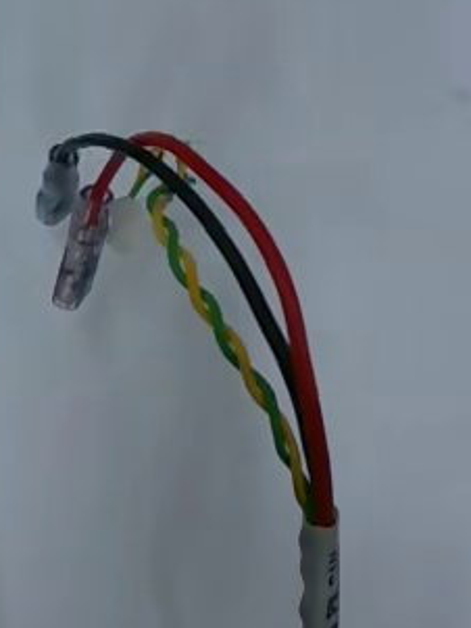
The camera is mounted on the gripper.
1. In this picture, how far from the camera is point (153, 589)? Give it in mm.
190 mm
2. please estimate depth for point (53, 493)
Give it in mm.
185 mm
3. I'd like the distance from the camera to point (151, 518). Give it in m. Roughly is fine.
0.18 m
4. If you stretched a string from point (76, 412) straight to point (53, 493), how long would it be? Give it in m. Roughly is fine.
0.02 m
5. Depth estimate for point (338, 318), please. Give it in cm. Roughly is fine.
16 cm
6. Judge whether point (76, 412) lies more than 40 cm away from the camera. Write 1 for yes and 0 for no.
0
